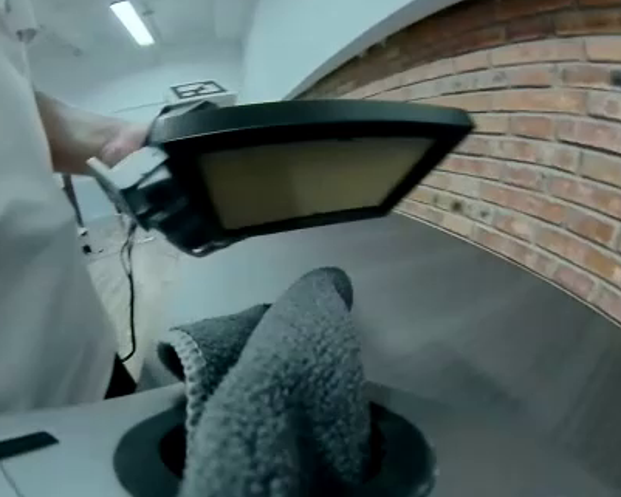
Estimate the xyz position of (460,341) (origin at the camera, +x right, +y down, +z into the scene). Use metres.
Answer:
(0.225, 0.134, 0.306)

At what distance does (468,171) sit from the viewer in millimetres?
604

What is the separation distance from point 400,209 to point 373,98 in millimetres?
506

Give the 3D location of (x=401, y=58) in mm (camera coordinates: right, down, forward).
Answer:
(350, -702, 718)

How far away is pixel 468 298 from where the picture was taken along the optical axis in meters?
0.398

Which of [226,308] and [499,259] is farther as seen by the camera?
[499,259]

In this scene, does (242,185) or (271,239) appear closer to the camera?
(242,185)

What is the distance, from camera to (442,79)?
23.66 inches

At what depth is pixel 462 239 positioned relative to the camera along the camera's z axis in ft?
2.157

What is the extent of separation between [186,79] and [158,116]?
4.529m

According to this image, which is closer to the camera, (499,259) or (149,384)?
(149,384)

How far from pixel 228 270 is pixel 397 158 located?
48.3 centimetres

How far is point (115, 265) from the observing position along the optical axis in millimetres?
2328

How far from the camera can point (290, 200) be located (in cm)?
17.0

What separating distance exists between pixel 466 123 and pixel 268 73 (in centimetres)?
252.4

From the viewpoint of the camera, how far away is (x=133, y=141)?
17.4cm

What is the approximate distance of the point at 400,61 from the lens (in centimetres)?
72.9

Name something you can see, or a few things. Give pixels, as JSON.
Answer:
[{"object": "dark grey fluffy cloth", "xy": [267, 411]}]
